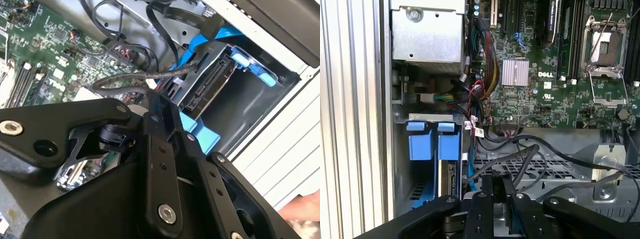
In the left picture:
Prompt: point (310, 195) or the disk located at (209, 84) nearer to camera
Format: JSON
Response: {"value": "disk located at (209, 84)"}

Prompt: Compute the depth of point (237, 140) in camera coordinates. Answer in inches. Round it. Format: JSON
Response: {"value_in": 9}

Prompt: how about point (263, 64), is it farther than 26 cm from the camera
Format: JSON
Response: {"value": false}

